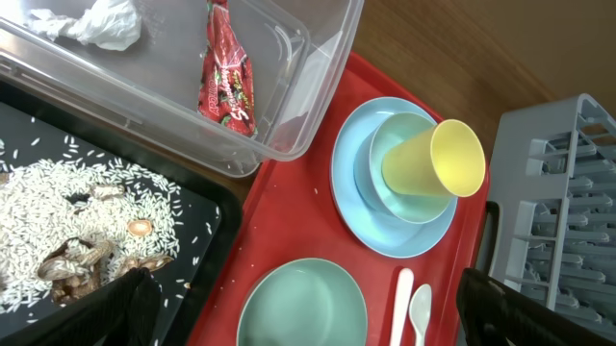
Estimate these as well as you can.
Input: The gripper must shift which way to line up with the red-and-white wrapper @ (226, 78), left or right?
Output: left
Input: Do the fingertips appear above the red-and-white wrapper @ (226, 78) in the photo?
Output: no
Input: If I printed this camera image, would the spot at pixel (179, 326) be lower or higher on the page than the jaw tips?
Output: lower
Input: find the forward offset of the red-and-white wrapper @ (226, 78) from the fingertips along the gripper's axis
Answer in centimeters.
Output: 23.5
